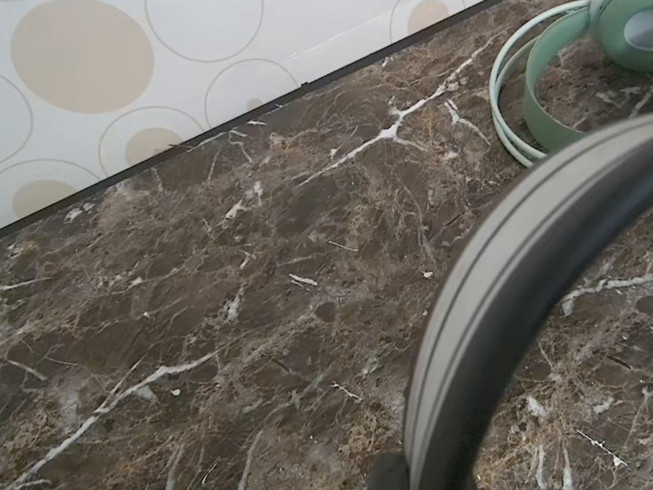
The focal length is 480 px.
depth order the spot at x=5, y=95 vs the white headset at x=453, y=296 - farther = the spot at x=5, y=95
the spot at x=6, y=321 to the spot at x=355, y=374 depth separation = 10 cm
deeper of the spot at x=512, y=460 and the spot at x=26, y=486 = the spot at x=26, y=486
